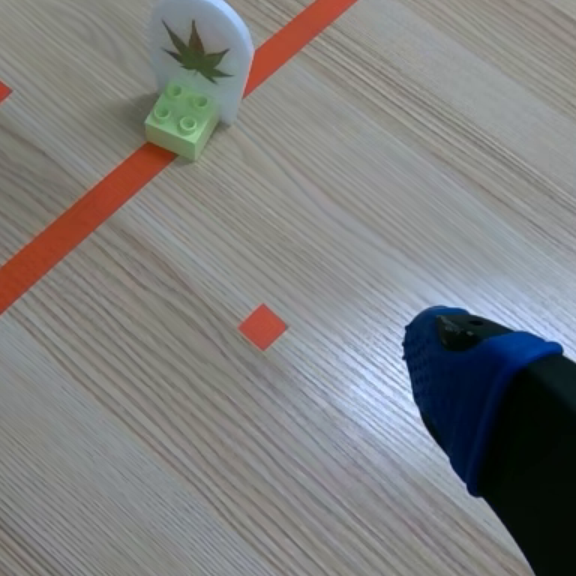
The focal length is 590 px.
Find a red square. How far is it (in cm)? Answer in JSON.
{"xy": [263, 326], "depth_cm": 31.6}
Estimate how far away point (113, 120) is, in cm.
34.8
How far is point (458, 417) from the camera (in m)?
0.10
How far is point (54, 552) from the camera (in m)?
0.27
